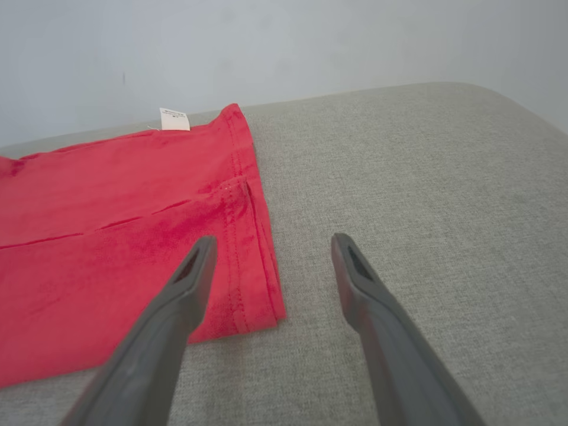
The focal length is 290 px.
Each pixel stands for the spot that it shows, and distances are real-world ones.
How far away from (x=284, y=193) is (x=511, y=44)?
60.5 centimetres

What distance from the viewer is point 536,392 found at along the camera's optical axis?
0.339 ft

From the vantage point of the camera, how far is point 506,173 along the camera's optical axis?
194 millimetres

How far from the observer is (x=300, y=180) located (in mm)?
189

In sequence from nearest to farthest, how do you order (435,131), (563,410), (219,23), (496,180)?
(563,410) < (496,180) < (435,131) < (219,23)

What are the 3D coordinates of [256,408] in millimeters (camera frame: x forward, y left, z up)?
(104, 10, -71)

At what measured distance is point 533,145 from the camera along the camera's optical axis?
223 millimetres

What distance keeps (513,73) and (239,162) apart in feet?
2.111

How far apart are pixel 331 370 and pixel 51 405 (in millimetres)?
107

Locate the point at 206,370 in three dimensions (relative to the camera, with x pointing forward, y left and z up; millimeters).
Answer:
(113, 30, -62)

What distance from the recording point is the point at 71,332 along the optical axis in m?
0.124

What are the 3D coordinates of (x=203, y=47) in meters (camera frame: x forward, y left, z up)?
(0.471, 0.133, 0.273)

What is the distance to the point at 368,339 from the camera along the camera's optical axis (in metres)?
0.074

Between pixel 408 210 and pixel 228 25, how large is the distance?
44.0 centimetres

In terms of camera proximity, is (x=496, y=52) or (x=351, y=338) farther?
(x=496, y=52)

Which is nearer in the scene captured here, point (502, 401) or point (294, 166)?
point (502, 401)

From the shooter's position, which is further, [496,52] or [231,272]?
[496,52]

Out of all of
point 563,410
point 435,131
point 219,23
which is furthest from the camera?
point 219,23

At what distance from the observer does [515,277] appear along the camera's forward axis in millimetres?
137

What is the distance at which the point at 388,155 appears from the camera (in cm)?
20.8

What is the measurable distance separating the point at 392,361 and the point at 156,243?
130 millimetres

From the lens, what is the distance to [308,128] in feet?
0.783

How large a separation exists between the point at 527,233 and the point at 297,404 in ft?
0.492
